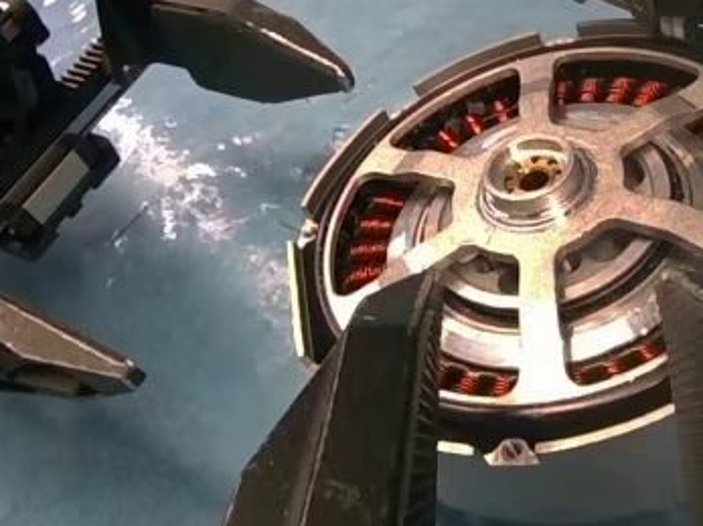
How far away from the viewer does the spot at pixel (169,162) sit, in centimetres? about 25.7 cm
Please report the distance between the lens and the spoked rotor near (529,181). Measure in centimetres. about 13.7 cm
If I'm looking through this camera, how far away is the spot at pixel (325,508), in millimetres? about 63 mm
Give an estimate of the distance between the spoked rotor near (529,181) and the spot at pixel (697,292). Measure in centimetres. about 5.5 cm
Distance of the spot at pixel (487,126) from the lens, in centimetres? about 15.5 cm
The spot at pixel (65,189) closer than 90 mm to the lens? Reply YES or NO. NO
